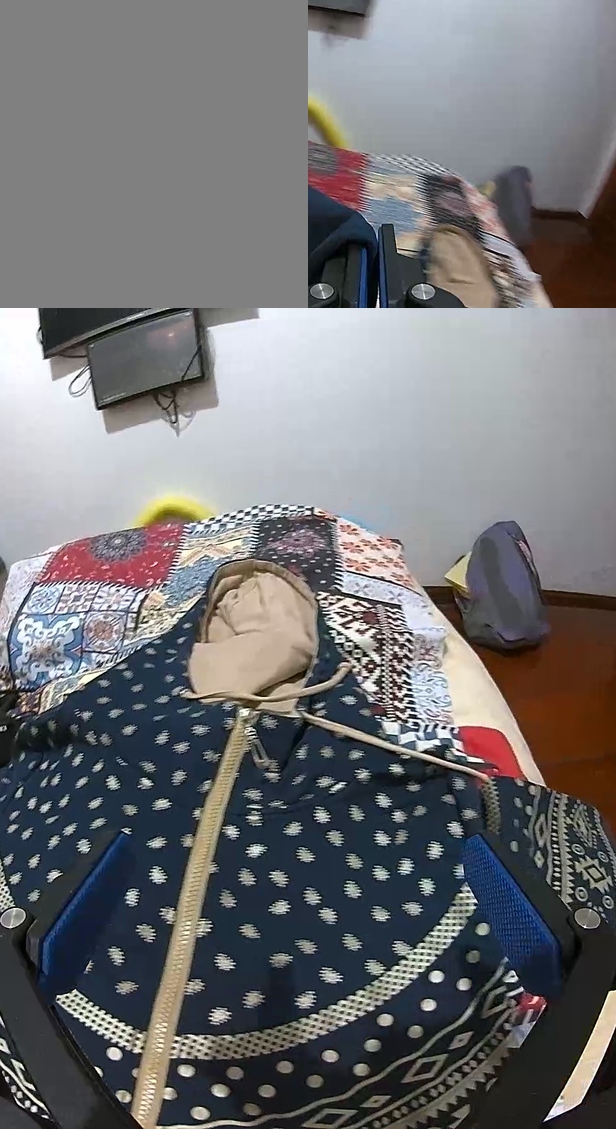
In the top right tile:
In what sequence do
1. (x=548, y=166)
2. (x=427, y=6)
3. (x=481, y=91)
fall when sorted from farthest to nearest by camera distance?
(x=548, y=166), (x=481, y=91), (x=427, y=6)

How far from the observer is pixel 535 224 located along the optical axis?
1.980 metres

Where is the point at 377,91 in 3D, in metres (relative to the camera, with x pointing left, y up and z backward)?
(0.383, 0.293, -1.305)

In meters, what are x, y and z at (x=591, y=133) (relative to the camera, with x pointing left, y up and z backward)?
(-0.925, 0.143, -1.925)

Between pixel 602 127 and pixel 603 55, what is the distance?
0.505m

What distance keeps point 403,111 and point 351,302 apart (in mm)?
1372

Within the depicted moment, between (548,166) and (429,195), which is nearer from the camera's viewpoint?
(429,195)

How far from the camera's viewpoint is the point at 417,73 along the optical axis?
4.383 ft

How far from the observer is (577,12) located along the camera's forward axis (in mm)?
1511

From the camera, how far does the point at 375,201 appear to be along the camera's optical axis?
628mm

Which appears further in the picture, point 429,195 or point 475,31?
point 475,31

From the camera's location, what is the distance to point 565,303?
52.32 inches

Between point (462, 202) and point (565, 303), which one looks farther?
point (565, 303)

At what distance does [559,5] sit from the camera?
1.454m

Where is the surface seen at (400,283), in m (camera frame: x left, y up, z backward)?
(0.016, -0.039, -0.080)

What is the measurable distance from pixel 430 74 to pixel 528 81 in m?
0.565

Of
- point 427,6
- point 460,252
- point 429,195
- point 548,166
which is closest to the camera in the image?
point 460,252

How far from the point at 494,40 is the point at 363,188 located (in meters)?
1.075

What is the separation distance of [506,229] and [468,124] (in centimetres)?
58.7

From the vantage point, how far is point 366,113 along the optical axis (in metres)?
1.330

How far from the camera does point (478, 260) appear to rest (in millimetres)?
544

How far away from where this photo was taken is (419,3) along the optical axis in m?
1.201

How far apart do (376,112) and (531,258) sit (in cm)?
116.4
